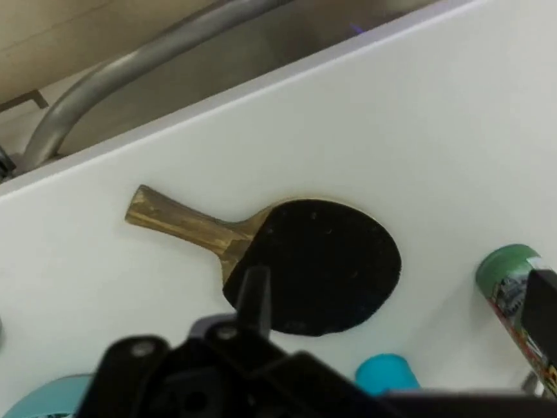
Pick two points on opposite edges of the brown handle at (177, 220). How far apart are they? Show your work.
True size ~ 8.5 cm
Endpoints: (131, 201), (230, 243)
Size in pixels = sqrt((230 - 131)**2 + (243 - 201)**2) = 108 px
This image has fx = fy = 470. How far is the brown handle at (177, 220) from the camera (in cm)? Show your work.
Distance = focal length * true size / size in pixels = 470 * 8.5 / 108 = 37.0 cm
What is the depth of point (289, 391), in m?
0.09
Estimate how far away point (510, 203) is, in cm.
43.5
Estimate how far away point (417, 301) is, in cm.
49.0
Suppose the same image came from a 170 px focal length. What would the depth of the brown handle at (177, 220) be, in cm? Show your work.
Distance = focal length * true size / size in pixels = 170 * 8.5 / 108 = 13.4 cm
